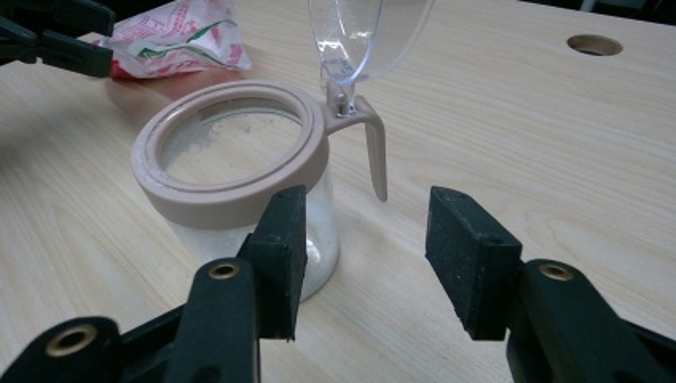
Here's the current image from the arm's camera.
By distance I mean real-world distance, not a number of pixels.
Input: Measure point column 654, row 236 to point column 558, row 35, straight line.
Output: It comes to 26.7 cm.
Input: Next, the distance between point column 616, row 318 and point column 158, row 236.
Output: Estimated: 23.4 cm.
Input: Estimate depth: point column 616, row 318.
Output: Roughly 5.7 cm from the viewpoint.
